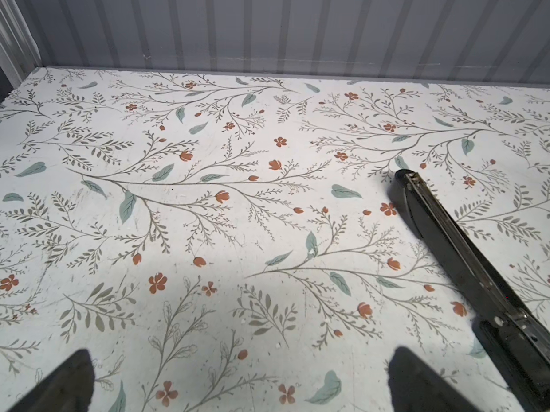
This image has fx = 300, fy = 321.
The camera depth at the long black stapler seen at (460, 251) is 26.8 cm.
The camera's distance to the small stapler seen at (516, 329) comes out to 23.2 cm.
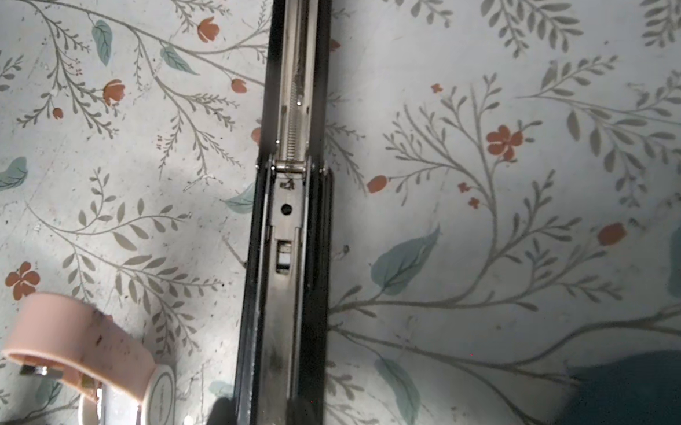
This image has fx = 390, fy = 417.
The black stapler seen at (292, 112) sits 14.3 cm from the camera.
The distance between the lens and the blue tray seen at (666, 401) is 11.7 cm.
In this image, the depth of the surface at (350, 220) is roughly 16.4 cm.
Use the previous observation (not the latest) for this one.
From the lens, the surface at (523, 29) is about 47.4 cm away.
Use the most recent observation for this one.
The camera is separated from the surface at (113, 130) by 16.6 cm.
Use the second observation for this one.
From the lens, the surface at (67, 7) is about 17.3 cm away.
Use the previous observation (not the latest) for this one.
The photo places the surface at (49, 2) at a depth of 41.1 cm.
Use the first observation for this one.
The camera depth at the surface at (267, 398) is 21.2 cm.
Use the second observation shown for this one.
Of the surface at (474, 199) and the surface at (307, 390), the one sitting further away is the surface at (474, 199).
